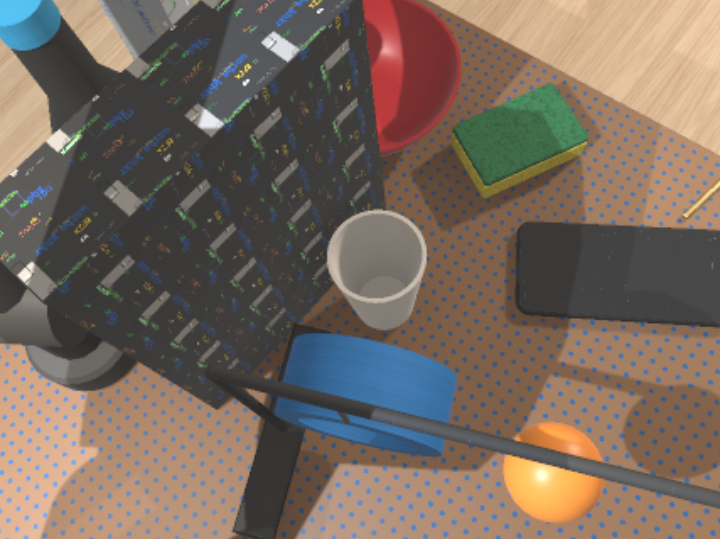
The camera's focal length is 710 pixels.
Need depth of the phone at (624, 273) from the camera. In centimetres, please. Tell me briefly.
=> Maybe 55.2 cm.
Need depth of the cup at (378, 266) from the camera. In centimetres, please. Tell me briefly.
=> Maybe 55.7 cm.
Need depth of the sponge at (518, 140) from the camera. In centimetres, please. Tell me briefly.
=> Maybe 57.8 cm.
